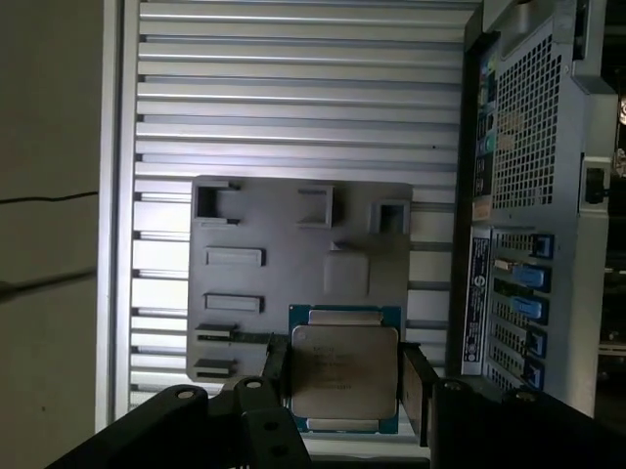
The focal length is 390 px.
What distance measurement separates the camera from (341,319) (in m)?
0.16

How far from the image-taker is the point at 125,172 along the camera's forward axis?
392 mm

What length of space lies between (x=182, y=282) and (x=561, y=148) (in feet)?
1.12

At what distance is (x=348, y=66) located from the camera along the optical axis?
38.1 cm

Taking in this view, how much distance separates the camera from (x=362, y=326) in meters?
0.16

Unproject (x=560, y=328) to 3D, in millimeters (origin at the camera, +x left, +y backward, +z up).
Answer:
(-143, -221, -52)

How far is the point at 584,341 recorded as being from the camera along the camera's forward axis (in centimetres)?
21.3

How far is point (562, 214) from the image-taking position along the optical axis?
0.735 feet

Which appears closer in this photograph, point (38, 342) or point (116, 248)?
point (116, 248)

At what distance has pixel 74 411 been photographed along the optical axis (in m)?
1.27

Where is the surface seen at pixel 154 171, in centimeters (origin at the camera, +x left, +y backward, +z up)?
(16.3, -39.2, 6.9)

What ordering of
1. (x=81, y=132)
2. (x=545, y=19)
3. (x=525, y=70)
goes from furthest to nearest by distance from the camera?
(x=81, y=132)
(x=525, y=70)
(x=545, y=19)

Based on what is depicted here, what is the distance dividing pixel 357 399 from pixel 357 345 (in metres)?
0.02

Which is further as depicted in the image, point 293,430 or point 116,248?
point 116,248

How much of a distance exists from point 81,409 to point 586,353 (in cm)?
148.4

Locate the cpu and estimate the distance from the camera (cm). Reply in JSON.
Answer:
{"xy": [344, 375], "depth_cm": 15.5}

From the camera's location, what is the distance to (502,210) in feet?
0.99

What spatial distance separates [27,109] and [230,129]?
3.995ft
